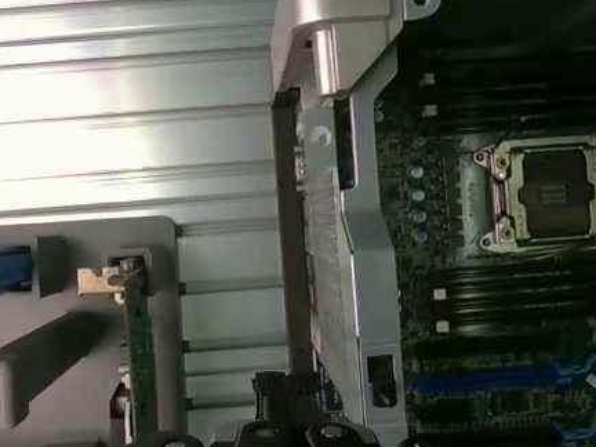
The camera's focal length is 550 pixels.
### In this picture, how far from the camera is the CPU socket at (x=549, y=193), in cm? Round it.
37

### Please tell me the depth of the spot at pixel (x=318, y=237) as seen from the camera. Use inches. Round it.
12

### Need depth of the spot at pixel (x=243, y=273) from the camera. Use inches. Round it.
15

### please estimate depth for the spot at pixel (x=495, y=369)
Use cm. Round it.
37

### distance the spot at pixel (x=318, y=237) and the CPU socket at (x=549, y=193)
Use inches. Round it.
7

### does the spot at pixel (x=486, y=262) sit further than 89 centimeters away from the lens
no

